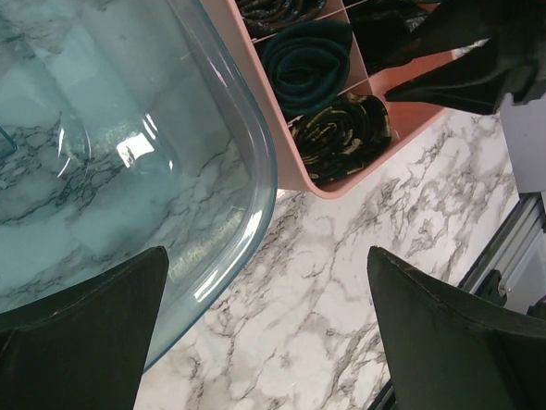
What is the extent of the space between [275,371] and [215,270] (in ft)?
0.585

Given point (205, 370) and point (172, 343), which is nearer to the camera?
point (172, 343)

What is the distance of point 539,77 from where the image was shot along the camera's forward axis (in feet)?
0.635

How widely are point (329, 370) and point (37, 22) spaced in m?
0.395

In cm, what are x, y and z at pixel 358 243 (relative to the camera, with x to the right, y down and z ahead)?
(9.7, 4.4, 40.7)

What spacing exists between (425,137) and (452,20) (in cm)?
26.2

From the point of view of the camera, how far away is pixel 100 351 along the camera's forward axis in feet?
0.310

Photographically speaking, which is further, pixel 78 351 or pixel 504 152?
pixel 504 152

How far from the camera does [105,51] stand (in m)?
0.256

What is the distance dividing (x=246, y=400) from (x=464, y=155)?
0.451 metres

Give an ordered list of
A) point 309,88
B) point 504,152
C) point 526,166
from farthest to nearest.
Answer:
point 526,166 → point 504,152 → point 309,88

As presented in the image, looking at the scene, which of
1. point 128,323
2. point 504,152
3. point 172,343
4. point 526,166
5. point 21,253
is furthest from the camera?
point 526,166

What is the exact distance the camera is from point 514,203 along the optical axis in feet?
2.105

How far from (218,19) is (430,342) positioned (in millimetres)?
224

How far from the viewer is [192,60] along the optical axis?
29.2cm

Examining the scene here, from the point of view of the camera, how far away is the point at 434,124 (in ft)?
1.610

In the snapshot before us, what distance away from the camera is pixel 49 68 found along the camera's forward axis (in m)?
0.238

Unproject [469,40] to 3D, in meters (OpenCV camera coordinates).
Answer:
(0.137, -0.115, 0.249)

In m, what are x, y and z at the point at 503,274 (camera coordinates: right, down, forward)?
(0.402, 0.121, 0.616)

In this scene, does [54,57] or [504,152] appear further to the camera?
[504,152]

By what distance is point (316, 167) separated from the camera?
0.945ft

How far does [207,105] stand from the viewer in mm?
301

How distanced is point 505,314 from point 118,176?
0.250 metres
